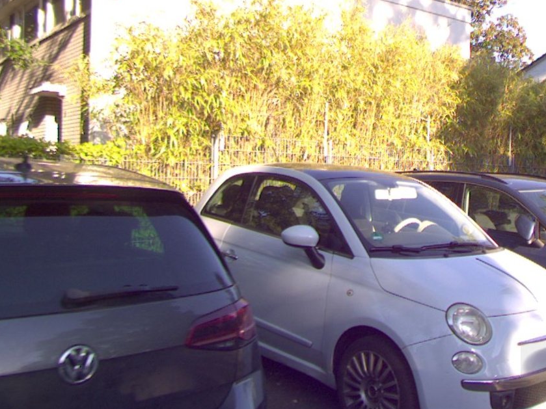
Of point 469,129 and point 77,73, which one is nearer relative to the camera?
point 77,73

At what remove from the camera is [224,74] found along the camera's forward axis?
9319 mm

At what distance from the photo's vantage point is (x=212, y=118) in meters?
9.33

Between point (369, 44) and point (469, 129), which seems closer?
point (369, 44)

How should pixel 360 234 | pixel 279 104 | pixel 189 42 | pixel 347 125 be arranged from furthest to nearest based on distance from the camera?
pixel 347 125, pixel 279 104, pixel 189 42, pixel 360 234

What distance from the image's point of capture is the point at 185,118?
29.6 feet

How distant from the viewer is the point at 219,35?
9.56 meters

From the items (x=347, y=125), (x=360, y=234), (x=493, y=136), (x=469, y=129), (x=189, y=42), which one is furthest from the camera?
(x=493, y=136)

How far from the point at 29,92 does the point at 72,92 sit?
7.52m

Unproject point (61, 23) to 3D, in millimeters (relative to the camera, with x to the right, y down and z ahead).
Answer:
(-4796, -4023, 15581)

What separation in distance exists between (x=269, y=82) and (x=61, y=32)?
25.5 ft

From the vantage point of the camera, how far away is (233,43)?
928 cm

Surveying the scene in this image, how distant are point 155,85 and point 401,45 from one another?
425cm

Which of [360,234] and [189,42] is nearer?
[360,234]

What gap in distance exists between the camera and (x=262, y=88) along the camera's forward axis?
9.67 meters

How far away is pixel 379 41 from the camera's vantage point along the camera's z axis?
34.6 ft

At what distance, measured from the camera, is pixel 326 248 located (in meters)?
4.00

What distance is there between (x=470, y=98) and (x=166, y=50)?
6.04 metres

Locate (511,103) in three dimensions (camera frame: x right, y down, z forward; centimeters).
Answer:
(484, -198, 1258)

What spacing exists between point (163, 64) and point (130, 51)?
506 mm

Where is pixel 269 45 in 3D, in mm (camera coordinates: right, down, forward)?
(-39, -2314, 9794)

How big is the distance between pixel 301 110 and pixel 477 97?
4.20 m

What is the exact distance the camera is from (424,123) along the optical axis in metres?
12.1
